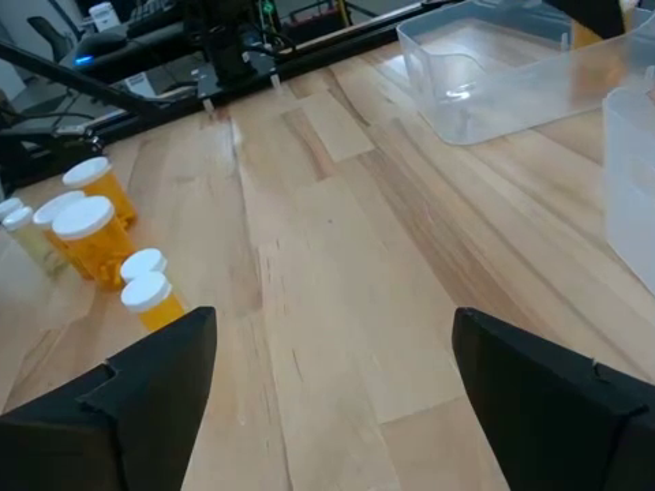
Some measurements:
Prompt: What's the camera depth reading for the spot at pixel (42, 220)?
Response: 13.2 in

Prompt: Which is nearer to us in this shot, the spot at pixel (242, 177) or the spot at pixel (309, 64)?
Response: the spot at pixel (242, 177)

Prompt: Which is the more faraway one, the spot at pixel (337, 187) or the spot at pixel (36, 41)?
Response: the spot at pixel (36, 41)

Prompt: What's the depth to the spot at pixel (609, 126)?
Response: 9.0 in

